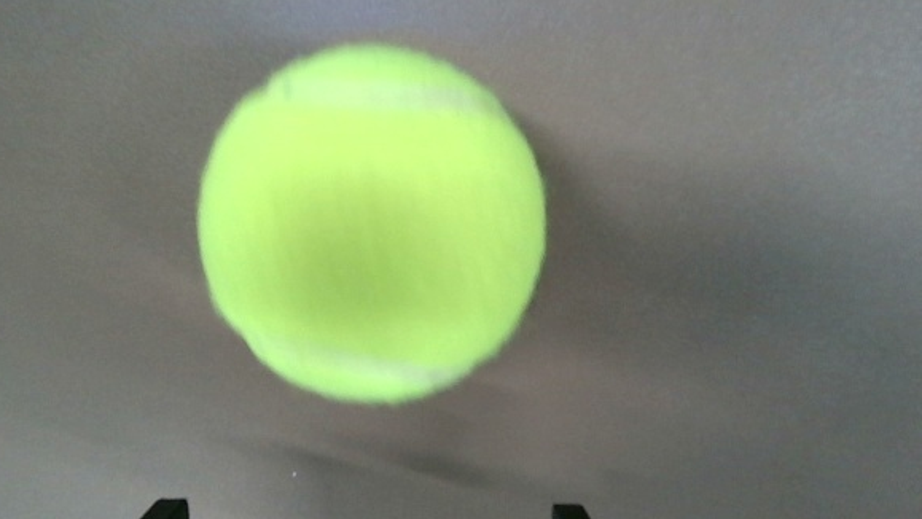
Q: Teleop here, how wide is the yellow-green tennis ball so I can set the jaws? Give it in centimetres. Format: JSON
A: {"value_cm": 8.0}
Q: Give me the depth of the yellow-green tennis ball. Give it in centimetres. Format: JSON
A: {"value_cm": 13.4}
